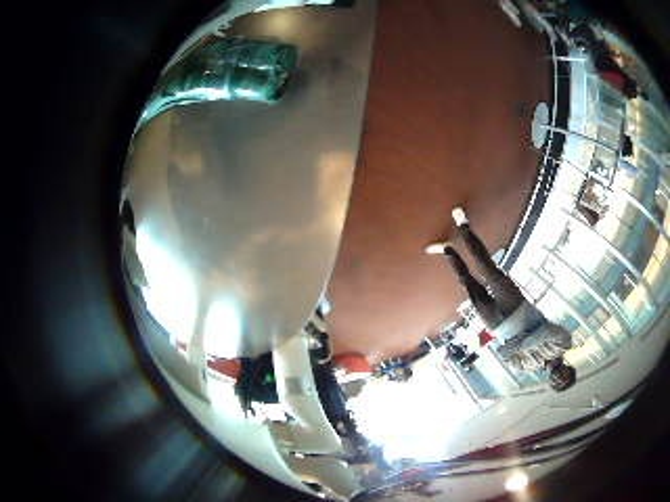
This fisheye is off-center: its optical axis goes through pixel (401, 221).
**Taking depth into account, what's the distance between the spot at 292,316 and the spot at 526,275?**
415.5 cm

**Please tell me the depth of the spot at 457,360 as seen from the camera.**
Estimated at 316.4 cm.

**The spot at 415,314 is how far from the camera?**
The spot at 415,314 sits about 231.0 cm away.

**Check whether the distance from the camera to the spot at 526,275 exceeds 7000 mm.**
No.

